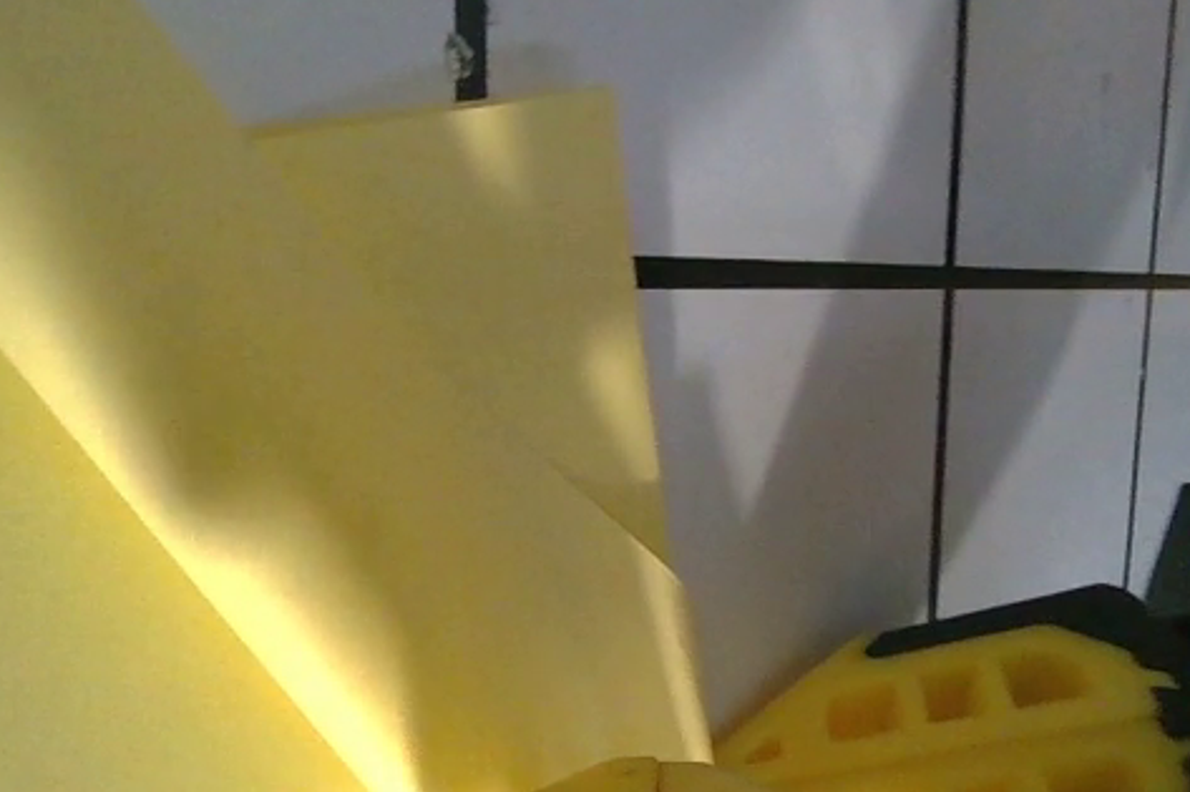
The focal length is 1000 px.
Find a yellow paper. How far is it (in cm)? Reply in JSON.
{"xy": [461, 622], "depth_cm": 10.6}
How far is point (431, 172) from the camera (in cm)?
9.9
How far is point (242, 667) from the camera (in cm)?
9.1
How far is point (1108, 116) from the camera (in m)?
0.212
